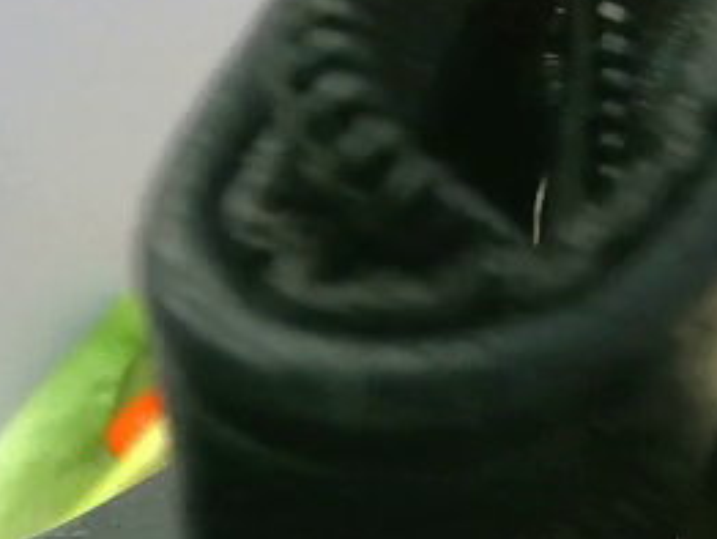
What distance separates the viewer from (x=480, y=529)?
6.3cm

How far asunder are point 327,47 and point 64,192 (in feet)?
2.561

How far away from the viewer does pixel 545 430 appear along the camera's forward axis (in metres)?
0.059

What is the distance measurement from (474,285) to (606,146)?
0.65 inches

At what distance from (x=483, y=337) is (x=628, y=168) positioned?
0.016 meters

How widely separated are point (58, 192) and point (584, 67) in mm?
772

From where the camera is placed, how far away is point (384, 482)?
60 millimetres

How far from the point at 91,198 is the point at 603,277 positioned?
79.8 cm

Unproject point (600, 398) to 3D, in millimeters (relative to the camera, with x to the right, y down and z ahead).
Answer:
(14, 7, 60)

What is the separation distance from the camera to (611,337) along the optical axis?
0.059 m

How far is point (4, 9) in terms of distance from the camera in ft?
2.546

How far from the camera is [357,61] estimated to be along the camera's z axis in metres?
0.065

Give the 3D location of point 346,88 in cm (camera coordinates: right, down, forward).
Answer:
(-0.1, -1.0, 6.2)

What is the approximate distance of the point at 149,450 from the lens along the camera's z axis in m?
0.703

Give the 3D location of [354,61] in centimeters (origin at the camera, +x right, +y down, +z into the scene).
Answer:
(0.0, -1.2, 6.4)

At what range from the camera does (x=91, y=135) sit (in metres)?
0.825

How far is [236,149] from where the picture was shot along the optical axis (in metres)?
0.062

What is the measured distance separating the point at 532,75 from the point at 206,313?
41mm
